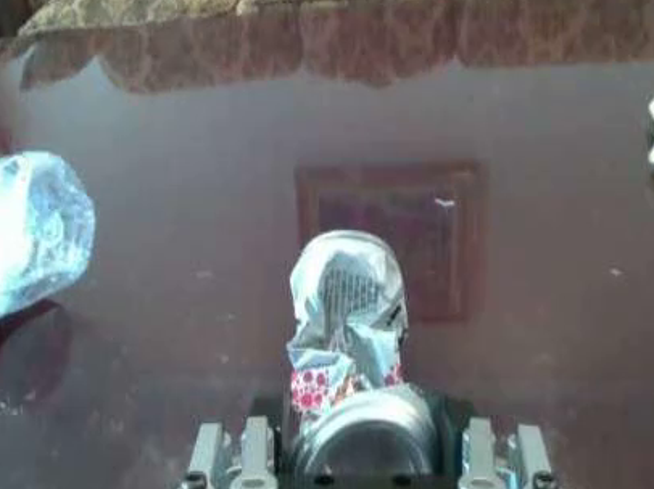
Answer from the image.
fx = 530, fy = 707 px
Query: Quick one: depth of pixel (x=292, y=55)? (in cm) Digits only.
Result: 64.4
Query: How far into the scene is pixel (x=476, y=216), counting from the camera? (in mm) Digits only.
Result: 371
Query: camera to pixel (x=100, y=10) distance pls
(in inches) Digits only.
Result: 46.6
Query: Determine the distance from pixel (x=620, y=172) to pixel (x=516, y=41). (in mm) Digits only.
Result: 261
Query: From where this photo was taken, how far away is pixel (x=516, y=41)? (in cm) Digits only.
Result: 61.2
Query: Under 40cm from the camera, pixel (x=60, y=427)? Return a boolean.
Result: True
